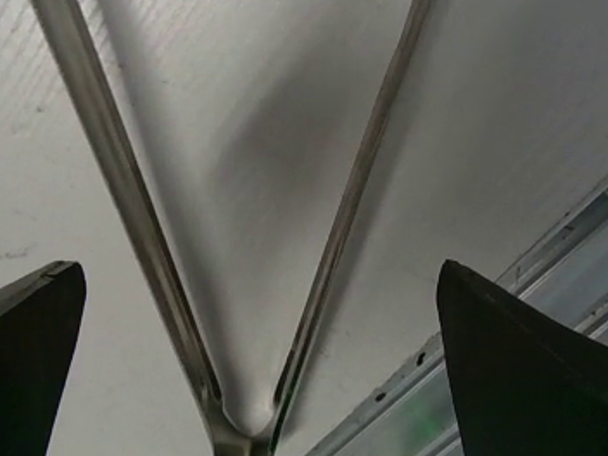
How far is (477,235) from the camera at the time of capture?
205mm

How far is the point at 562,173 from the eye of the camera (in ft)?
0.635

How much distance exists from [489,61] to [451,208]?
0.045m

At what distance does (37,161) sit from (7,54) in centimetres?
3.3

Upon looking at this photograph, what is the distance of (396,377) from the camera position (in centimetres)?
23.8

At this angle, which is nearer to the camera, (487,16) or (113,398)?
(487,16)

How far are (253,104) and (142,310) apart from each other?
84 millimetres

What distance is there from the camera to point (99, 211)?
212mm

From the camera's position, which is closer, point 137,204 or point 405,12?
point 405,12

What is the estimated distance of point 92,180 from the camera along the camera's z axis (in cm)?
20.7

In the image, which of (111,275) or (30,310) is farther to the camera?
(111,275)

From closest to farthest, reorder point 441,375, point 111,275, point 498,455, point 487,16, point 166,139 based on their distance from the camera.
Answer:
1. point 498,455
2. point 487,16
3. point 166,139
4. point 111,275
5. point 441,375

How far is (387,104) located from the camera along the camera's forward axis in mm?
188

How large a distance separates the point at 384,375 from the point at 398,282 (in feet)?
0.126

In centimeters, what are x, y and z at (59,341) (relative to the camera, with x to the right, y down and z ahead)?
(-5.1, 2.3, 13.9)

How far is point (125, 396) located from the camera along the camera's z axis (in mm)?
249

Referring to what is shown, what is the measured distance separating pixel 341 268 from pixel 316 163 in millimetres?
37

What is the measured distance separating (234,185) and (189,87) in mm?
33

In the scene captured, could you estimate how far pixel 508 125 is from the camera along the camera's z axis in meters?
0.188

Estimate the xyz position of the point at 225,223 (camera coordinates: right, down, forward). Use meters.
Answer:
(-0.024, -0.001, 0.210)

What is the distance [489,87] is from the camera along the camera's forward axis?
0.183 meters

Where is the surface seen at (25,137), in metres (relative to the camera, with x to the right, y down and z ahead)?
(-0.084, -0.027, 0.201)

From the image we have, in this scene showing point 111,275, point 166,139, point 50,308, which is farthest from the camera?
point 111,275
